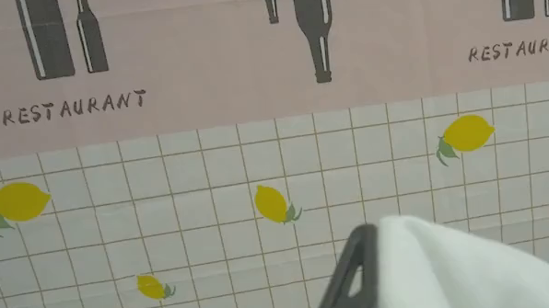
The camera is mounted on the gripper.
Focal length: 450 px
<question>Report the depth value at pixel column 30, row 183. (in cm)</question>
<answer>about 64.2 cm</answer>
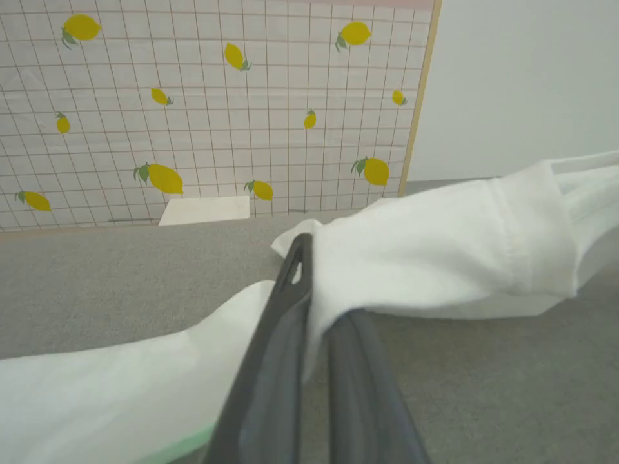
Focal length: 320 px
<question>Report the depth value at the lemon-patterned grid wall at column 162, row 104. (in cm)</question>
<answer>about 74.1 cm</answer>
